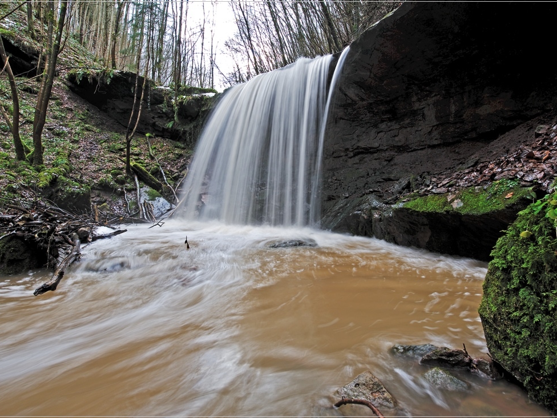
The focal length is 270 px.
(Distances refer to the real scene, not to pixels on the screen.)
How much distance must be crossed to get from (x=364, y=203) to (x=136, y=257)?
4.72 meters

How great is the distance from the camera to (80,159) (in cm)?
870

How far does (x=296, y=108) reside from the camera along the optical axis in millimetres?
8147

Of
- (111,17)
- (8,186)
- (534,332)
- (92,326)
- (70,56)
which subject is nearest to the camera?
(534,332)

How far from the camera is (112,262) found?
3.95m

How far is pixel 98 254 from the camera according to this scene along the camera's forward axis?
13.8 ft

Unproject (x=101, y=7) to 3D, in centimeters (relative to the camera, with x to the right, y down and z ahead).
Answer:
(-1011, -1155, 1524)

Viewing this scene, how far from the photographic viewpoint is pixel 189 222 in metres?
8.52

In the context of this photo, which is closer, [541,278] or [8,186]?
[541,278]

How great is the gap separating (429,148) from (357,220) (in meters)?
2.36

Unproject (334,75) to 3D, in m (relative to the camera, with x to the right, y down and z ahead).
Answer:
(1.52, -3.60, 7.16)

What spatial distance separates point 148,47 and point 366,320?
43.9 feet

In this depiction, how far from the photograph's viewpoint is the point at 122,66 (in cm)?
1519

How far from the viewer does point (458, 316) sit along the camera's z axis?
2.15 metres

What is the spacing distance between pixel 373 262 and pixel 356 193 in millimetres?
2989

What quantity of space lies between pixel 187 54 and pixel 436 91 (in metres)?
15.7

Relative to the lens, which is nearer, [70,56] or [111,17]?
[70,56]

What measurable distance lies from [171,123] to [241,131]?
397 cm

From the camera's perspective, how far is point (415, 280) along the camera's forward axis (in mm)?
3160

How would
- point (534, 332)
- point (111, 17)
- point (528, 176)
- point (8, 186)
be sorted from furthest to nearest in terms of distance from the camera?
point (111, 17), point (8, 186), point (528, 176), point (534, 332)

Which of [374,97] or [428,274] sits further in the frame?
[374,97]

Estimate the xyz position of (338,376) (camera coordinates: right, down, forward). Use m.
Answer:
(0.34, 0.94, 1.49)

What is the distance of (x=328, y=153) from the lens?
7.34 meters
